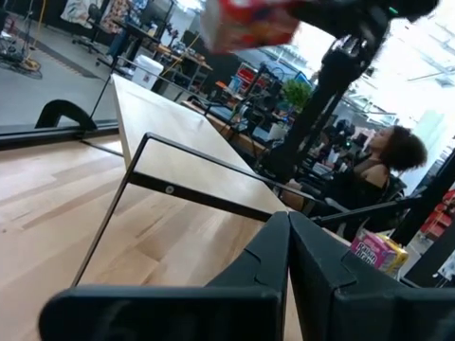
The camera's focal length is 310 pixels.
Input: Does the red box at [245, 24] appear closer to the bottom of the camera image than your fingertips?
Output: no
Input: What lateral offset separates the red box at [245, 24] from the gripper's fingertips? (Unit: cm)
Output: left: 3.2
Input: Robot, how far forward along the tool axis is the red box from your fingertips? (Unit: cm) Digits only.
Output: 30.6
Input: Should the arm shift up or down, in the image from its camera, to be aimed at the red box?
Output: up
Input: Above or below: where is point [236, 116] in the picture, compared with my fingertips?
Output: above
